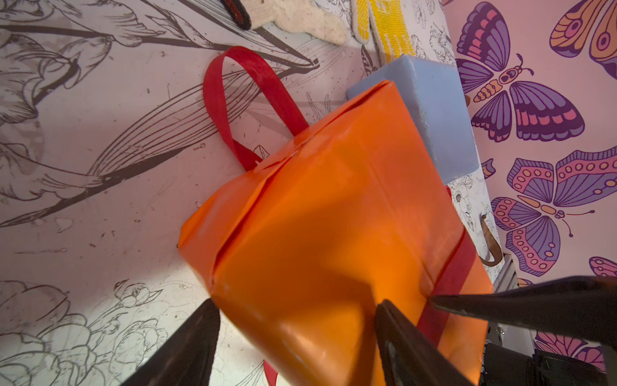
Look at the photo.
Q1. Answer this for the image: the spot at (301, 353) closer to the camera than the spot at (226, 333)?
[A] No
[B] Yes
A1. [B]

Q2. Estimate, in the real 3D scene, the distance from the spot at (183, 177) to the spot at (226, 333).
[A] 4.5 inches
[B] 2.1 inches
A2. [A]

Q3. how much farther is the spot at (474, 236) compared to the spot at (455, 353)
[A] 93.0 inches
[B] 24.0 inches
[C] 47.3 inches
[D] 12.2 inches
A3. [D]

